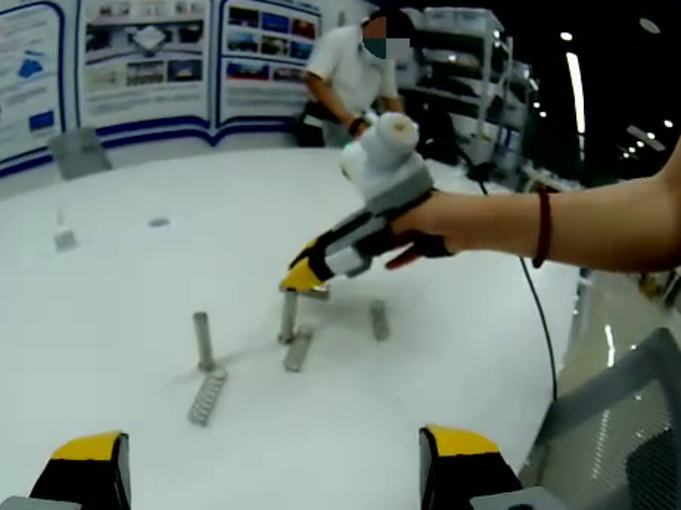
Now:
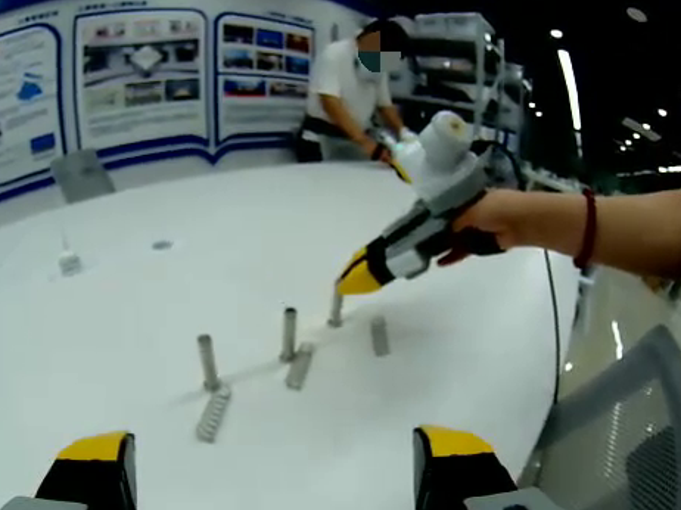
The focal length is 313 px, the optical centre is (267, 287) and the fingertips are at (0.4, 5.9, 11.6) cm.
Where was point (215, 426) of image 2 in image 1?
[209, 408]
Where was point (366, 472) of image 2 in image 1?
[364, 461]
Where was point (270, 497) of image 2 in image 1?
[267, 485]
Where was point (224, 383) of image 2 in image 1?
[220, 365]
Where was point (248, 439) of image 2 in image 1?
[244, 423]
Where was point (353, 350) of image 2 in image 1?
[352, 334]
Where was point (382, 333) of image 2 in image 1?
[382, 319]
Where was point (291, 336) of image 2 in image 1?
[290, 317]
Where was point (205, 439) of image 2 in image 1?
[200, 422]
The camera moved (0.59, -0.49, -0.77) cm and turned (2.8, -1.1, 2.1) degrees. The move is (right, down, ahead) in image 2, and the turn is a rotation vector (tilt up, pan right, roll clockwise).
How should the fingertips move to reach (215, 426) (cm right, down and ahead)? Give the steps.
Same point in image 1: (209, 408)
Lens distortion: small
Without the rotation = (209, 408) rotated by (-2.8, 1.1, -2.1) degrees = (219, 427)
Disparity in x = 219 - 215 = 4 px, too small to triangulate
Depth ≈ 23.3 cm
Right of the camera ≈ -4.3 cm
Down from the camera ≈ 11.2 cm
From the fingertips = (right, down, depth) - fingertips = (-4.3, 11.2, 23.3) - (0.4, 5.9, 11.6) = (-4.7, 5.3, 11.7) cm
Is that point where the fingertips would close? no
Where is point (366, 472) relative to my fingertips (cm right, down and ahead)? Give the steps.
Same point in image 1: (364, 461)
Lens distortion: noticeable, but triangulation still works here
Without the rotation = (364, 461) rotated by (-2.8, 1.1, -2.1) degrees = (380, 479)
Disparity in x = 380 - 366 = 14 px
Pixels from centre = 380 - 267 = 113 px
Depth = (focal length * move right - pixels from centre * move ahead) / disparity = (313 * 0.59 - 113 * (-0.77)) / 14 = (184.67 - (-87.01)) / 14 = 271.68 / 14 = 19.4 cm
Right of the camera ≈ 7.3 cm
Down from the camera ≈ 13.7 cm
From the fingertips = (right, down, depth) - fingertips = (7.3, 13.7, 19.4) - (0.4, 5.9, 11.6) = (6.9, 7.8, 7.8) cm
Is that point where the fingertips would close? no
